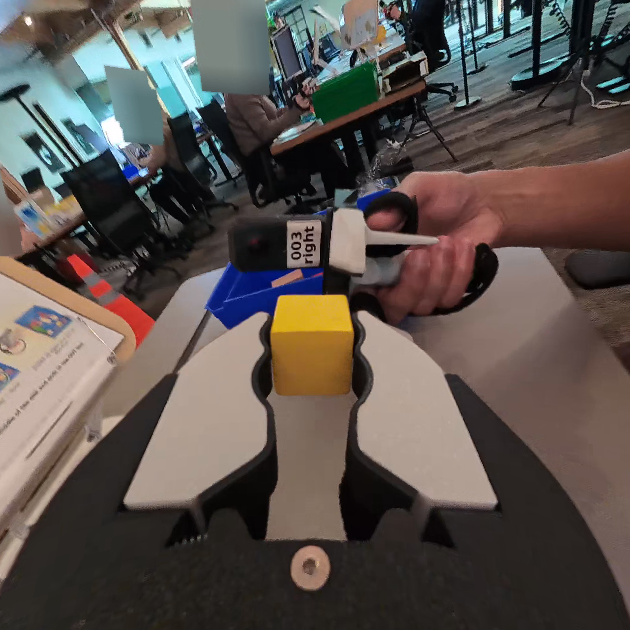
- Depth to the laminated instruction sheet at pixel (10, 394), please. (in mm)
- Depth: 339 mm.
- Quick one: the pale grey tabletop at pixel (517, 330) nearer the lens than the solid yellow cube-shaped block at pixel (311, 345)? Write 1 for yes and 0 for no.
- 0
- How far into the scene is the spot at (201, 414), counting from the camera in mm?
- Roughly 79 mm.
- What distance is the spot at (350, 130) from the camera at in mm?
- Somewhere near 1700 mm.
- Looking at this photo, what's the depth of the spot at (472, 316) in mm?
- Close to 404 mm.
